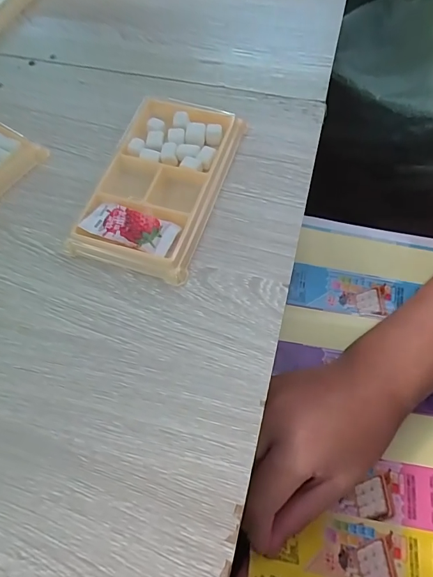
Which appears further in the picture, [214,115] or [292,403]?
[214,115]

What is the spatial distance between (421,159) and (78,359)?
0.58 metres

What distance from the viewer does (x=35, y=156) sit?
28.7cm

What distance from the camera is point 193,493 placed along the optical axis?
19.3cm

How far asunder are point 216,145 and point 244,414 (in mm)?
184

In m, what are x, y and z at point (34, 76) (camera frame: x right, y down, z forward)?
(-0.149, -0.173, 0.331)

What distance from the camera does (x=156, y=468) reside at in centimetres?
19.8

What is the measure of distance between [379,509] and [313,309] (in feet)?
0.53

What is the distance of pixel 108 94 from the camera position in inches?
12.57

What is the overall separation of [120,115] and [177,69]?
0.222ft

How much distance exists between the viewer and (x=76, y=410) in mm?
211

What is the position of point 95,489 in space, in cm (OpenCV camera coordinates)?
(-5.8, 9.7, 19.5)

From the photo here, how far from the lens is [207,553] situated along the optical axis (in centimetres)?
18.2

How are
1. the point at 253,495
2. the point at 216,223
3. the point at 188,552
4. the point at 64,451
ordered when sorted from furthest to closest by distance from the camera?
the point at 216,223 > the point at 253,495 > the point at 64,451 > the point at 188,552

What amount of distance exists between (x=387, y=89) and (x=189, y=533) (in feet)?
1.97

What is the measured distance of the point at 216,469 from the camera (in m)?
0.20

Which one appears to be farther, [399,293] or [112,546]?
[399,293]

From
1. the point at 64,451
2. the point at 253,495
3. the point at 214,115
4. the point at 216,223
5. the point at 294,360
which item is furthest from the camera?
the point at 294,360

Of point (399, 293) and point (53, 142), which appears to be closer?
point (53, 142)

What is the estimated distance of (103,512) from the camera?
0.19 m

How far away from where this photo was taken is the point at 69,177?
0.28 m

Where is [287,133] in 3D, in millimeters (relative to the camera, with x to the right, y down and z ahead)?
(51, -112, 294)

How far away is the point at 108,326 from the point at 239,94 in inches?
8.17
